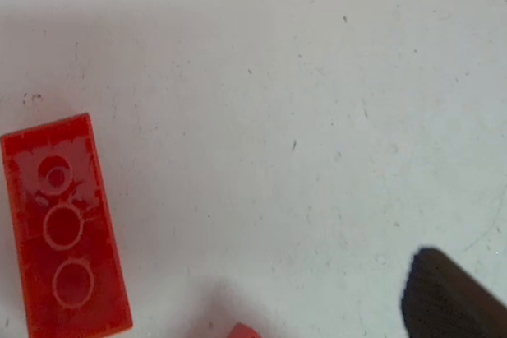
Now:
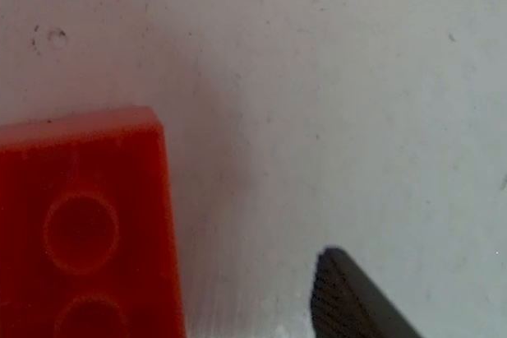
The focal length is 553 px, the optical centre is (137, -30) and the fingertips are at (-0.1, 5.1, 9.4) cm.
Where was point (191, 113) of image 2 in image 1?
[113, 129]
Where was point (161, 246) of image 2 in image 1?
[95, 178]
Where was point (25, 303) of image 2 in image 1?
[27, 215]
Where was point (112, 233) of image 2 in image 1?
[69, 172]
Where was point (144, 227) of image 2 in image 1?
[86, 169]
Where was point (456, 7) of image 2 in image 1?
[250, 56]
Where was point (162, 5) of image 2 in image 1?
[91, 74]
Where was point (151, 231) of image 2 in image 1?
[90, 171]
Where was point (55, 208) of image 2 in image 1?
[40, 161]
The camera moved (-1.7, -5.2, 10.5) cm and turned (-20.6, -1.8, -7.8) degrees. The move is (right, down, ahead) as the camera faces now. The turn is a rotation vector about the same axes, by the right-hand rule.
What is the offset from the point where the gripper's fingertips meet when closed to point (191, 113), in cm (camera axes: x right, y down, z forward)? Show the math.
Same point in image 1: (113, 129)
Lens distortion: small
With the camera's turn undone = (113, 129) rotated by (20.6, 1.8, 7.8) degrees = (124, -77)
Shift in y = -77 - 113 = -190 px
Pixels from centre = -77 - (-30) = -47 px
Depth = (focal length · move down - pixels from centre · move ahead) / shift = (553 · (-5.2) - (-47) · 10.5) / (-190) = (-2875.6 - (-493.5)) / (-190) = -2382.1 / (-190) = 12.5 cm
Right of the camera ≈ 1.2 cm
Down from the camera ≈ 3.0 cm
Offset = (right, down, depth) - fingertips = (1.2, 3.0, 12.5) - (-0.1, 5.1, 9.4) = (1.3, -2.1, 3.1) cm
Between the fingers? no
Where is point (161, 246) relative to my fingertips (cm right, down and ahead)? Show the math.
Same point in image 1: (95, 178)
Lens distortion: small
With the camera's turn undone = (95, 178) rotated by (20.6, 1.8, 7.8) degrees = (102, -35)
Shift in y = -35 - 246 = -281 px
Pixels from centre = -35 - (-30) = -5 px
Depth = (focal length · move down - pixels from centre · move ahead) / shift = (553 · (-5.2) - (-5) · 10.5) / (-281) = (-2875.6 - (-52.5)) / (-281) = -2823.1 / (-281) = 10.0 cm
Right of the camera ≈ 0.4 cm
Down from the camera ≈ 4.7 cm
Offset = (right, down, depth) - fingertips = (0.4, 4.7, 10.0) - (-0.1, 5.1, 9.4) = (0.5, -0.4, 0.6) cm
Between the fingers? maybe
